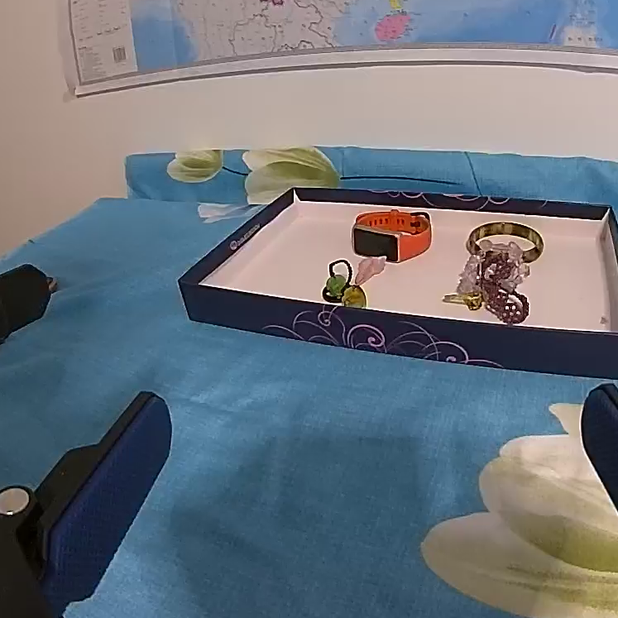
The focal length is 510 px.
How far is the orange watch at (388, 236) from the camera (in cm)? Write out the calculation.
True span ≈ 6.2 cm
Edge pixels: (352, 236), (430, 236)
Span in the image = 430 - 352 = 78 px
Depth = focal length · true span / span in the image = 510 · 6.2 / 78 = 40.5 cm
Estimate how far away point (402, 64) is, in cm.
49.8
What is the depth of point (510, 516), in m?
0.19
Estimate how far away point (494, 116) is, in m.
0.49
